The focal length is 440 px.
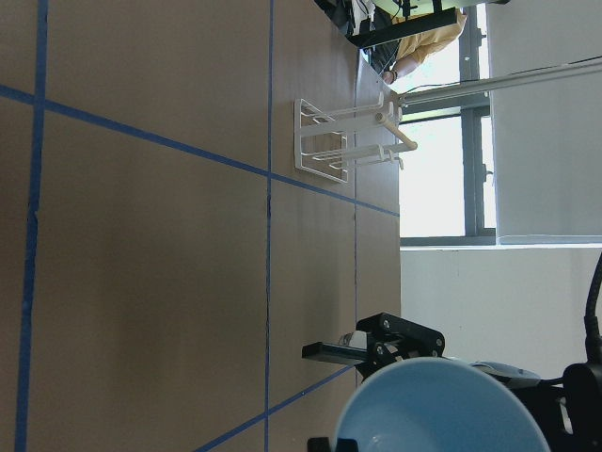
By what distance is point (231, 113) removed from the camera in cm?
66.1

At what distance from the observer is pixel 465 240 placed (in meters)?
2.688

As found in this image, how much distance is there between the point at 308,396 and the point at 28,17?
0.735 metres

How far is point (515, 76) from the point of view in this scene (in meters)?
1.291

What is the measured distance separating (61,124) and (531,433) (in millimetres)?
452

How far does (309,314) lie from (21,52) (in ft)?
2.083

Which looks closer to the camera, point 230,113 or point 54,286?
point 54,286

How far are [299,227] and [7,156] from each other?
52.9 centimetres

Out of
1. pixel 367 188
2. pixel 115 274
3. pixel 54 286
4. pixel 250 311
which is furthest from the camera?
pixel 367 188

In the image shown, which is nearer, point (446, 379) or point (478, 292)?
point (446, 379)

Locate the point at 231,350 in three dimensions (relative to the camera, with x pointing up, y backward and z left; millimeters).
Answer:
(-179, -643, 102)

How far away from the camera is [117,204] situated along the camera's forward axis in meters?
0.475

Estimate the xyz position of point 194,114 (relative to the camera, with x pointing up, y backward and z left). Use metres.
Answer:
(0.153, -0.587, 0.144)

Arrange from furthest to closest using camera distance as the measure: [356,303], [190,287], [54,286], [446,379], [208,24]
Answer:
[356,303], [208,24], [190,287], [54,286], [446,379]

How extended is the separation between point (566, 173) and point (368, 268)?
1.694 meters

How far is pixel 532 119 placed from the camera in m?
2.366

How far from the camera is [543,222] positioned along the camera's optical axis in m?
2.337

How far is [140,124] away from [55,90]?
4.02 inches

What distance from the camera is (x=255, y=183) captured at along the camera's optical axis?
0.711 m

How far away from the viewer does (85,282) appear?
0.438m

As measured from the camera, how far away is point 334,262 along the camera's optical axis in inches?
38.41

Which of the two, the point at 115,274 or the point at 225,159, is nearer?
the point at 115,274

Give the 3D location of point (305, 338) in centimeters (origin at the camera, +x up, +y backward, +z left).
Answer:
(-21.2, -84.5, -0.7)
